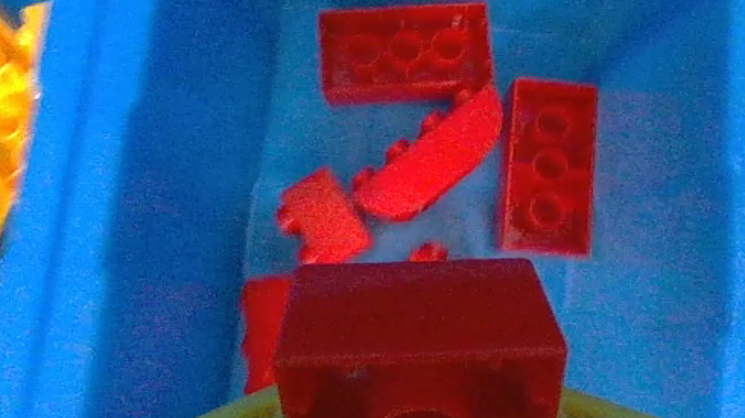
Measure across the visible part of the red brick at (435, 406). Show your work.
Physical size ≈ 2.9 cm
Edge pixels: (282, 406), (558, 406)
Size in the image = 558 − 282 = 276 px
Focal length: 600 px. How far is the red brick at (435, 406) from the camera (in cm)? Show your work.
Depth = focal length × physical size ÷ size in the image = 600 × 2.9 ÷ 276 = 6.3 cm
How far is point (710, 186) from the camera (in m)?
0.14
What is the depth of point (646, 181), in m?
0.17
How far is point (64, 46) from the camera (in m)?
0.13
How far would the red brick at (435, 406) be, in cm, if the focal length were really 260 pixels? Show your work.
Depth = focal length × physical size ÷ size in the image = 260 × 2.9 ÷ 276 = 2.7 cm
